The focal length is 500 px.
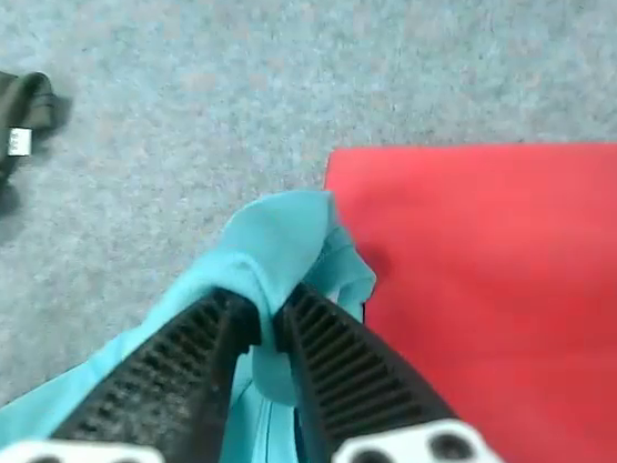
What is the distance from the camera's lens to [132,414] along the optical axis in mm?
86

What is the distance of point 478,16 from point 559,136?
8.1 cm

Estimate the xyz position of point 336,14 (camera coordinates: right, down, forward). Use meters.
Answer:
(0.016, -0.123, 0.285)

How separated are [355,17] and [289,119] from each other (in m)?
0.073

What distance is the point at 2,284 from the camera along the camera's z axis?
255mm

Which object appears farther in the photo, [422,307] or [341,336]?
[422,307]

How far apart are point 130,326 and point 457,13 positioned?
23.6cm

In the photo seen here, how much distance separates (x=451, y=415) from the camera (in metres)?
0.087

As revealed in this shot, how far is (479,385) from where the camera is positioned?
19.0 centimetres

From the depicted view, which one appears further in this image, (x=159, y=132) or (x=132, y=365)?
(x=159, y=132)

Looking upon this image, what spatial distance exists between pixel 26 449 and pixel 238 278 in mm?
62

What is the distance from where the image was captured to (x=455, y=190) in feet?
0.715

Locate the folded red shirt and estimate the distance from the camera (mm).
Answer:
(499,292), 201 mm

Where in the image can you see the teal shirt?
[277,238]

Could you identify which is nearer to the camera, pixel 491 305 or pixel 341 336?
pixel 341 336

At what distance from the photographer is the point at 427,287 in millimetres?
205

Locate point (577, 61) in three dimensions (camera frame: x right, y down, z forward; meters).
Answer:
(0.136, -0.086, 0.258)

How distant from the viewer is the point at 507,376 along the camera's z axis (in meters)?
0.190

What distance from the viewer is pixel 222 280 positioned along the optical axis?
0.128 meters
